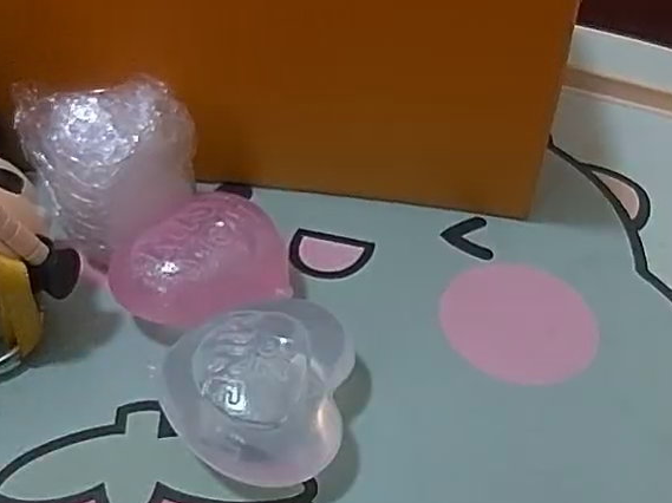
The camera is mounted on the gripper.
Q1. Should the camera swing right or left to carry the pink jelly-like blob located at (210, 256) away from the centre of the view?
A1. Right

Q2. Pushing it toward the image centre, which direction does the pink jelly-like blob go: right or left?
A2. Right

